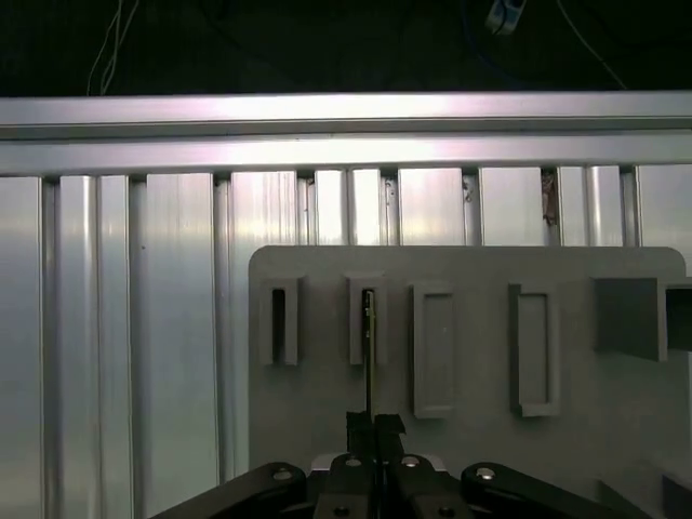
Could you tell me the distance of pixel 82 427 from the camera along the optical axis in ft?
0.644

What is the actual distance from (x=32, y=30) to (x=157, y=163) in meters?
1.183

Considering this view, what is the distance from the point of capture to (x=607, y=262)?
0.202 meters

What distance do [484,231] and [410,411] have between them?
92mm

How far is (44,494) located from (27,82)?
117.2 centimetres

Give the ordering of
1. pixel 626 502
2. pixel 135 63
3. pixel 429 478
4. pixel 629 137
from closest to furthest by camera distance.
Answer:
1. pixel 429 478
2. pixel 626 502
3. pixel 629 137
4. pixel 135 63

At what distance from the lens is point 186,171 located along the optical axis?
20.4cm

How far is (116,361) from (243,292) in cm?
6.7

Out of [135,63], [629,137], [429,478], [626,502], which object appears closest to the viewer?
[429,478]

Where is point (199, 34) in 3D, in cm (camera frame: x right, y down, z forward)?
(-35.1, -56.3, 103.0)

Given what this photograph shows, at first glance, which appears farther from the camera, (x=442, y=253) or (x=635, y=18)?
(x=635, y=18)

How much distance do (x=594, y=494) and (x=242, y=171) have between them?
224mm

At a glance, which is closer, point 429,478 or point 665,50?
point 429,478

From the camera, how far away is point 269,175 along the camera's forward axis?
0.671 feet

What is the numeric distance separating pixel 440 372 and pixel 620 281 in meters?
0.086

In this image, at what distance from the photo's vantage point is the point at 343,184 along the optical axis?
8.13 inches

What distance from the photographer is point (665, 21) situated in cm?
108.2

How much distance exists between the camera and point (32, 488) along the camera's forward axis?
0.194 m

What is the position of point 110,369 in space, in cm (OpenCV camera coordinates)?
(-10.9, 4.8, 19.8)

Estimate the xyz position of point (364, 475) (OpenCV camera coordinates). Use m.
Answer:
(0.005, 0.053, 0.107)

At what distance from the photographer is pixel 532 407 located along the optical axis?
18.6 centimetres

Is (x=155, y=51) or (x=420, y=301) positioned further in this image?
(x=155, y=51)

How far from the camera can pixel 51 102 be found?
20.0cm
